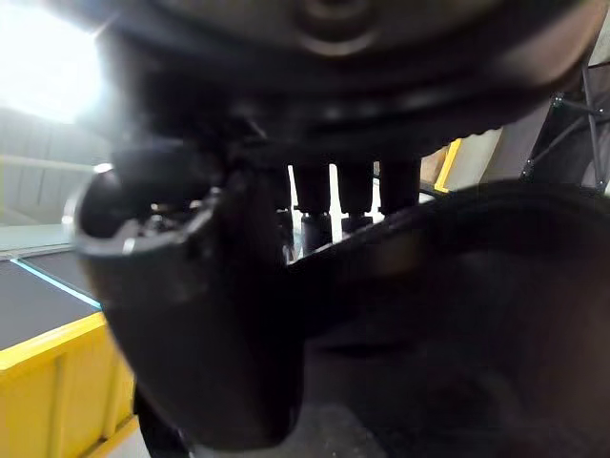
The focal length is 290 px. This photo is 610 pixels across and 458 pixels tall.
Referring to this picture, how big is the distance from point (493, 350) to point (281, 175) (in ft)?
0.256

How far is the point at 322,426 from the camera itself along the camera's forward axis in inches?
2.77

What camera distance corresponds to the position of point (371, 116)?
0.053 metres

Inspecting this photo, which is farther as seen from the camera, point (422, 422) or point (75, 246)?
point (422, 422)

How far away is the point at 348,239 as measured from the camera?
6.4 cm

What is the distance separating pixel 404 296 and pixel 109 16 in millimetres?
72

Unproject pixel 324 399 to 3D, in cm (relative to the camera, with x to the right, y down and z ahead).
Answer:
(0.3, 4.0, 7.0)

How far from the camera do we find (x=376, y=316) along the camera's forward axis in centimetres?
6.7

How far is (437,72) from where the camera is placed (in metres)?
0.047

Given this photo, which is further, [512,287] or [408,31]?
[512,287]

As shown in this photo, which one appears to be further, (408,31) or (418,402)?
(418,402)

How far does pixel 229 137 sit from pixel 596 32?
70mm

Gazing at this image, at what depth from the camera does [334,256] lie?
6.4 centimetres

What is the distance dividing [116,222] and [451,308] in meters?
0.070

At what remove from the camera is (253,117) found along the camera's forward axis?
51 mm

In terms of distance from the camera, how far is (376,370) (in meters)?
0.069

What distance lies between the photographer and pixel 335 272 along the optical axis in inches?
2.54

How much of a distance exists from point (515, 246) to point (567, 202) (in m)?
0.013

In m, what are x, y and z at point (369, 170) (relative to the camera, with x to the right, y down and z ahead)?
(0.022, -0.024, 0.109)

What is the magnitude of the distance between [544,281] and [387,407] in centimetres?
4.6

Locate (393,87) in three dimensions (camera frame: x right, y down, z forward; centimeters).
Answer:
(1.4, -2.5, 4.9)
